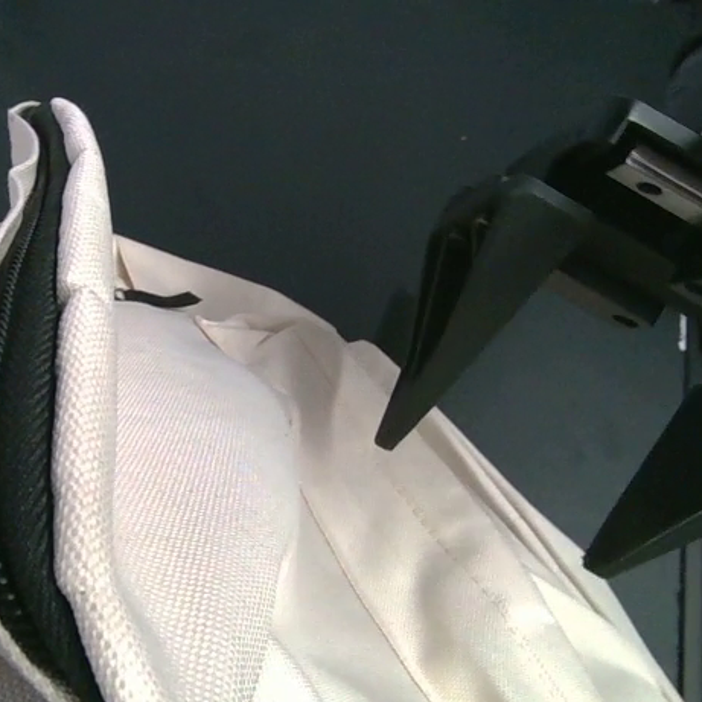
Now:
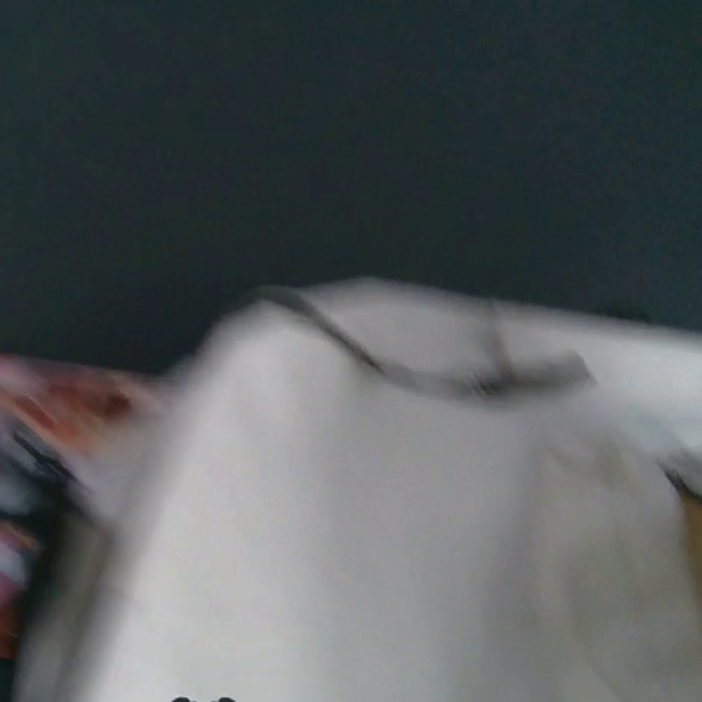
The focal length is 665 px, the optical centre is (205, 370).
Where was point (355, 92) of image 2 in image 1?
[125, 211]
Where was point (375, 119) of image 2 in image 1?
[143, 224]
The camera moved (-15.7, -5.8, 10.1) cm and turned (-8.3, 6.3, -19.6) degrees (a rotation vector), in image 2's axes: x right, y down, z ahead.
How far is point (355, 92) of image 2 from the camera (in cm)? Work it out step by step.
Same point in image 1: (125, 211)
Lens distortion: small
Corrected for the turn = (125, 211) rotated by (8.3, -6.3, 19.6) degrees = (124, 71)
Parallax in x = 124 - 355 = -231 px
Pixels from centre = 124 - 205 = -81 px
Depth = (focal length * move right - pixels from centre * move ahead) / parallax = (665 * (-15.7) - (-81) * 10.1) / (-231) = (-10440.5 - (-818.1)) / (-231) = -9622.4 / (-231) = 41.7 cm
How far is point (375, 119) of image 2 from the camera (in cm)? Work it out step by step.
Same point in image 1: (143, 224)
Lens distortion: small
Corrected for the turn = (143, 224) rotated by (8.3, -6.3, 19.6) degrees = (138, 92)
Parallax in x = 138 - 375 = -237 px
Pixels from centre = 138 - 205 = -67 px
Depth = (focal length * move right - pixels from centre * move ahead) / parallax = (665 * (-15.7) - (-67) * 10.1) / (-237) = (-10440.5 - (-676.7)) / (-237) = -9763.8 / (-237) = 41.2 cm
